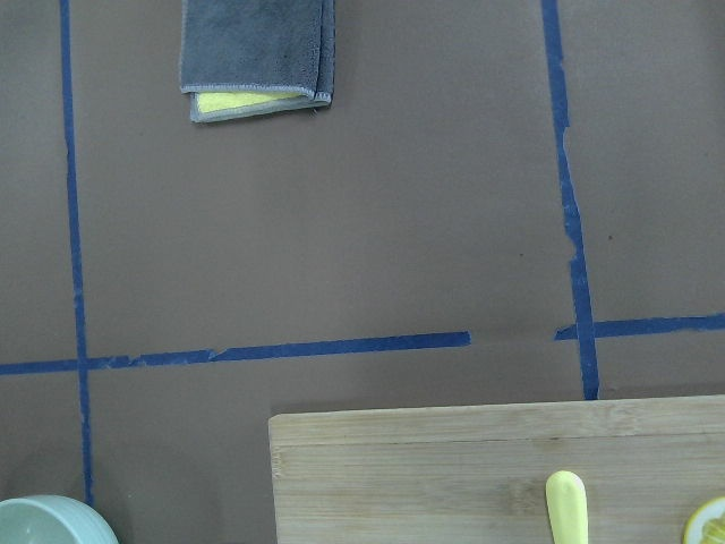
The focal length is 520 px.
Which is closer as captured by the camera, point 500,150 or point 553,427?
point 553,427

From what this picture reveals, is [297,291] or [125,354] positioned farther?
[125,354]

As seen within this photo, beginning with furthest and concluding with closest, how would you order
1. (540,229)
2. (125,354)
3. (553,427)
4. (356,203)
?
(125,354) > (356,203) > (540,229) > (553,427)

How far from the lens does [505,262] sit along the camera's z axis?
1.151 feet

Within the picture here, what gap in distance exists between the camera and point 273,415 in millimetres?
392

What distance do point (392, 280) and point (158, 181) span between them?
0.704 ft

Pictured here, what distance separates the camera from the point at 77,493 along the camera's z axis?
0.44 metres

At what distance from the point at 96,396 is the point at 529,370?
34.8 centimetres

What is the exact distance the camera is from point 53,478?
1.466 feet

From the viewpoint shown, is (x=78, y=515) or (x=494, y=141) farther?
(x=78, y=515)

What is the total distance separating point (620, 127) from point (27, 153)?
48.8cm

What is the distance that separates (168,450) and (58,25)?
38.7 centimetres

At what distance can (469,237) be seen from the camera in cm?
35.8

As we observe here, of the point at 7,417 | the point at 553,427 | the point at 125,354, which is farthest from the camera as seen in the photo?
the point at 7,417

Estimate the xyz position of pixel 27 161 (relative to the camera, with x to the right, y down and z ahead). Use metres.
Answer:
(-0.303, -0.098, 0.471)

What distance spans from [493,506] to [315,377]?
14.7 cm

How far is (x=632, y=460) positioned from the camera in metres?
0.31

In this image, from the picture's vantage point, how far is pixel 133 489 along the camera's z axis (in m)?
0.42

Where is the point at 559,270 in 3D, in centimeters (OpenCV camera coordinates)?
(12.7, 0.0, 34.1)

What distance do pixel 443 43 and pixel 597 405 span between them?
262 mm

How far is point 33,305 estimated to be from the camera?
0.46 metres

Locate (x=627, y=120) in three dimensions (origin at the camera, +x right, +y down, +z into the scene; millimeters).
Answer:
(168, -95, 334)

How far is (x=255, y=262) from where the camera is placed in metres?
0.40
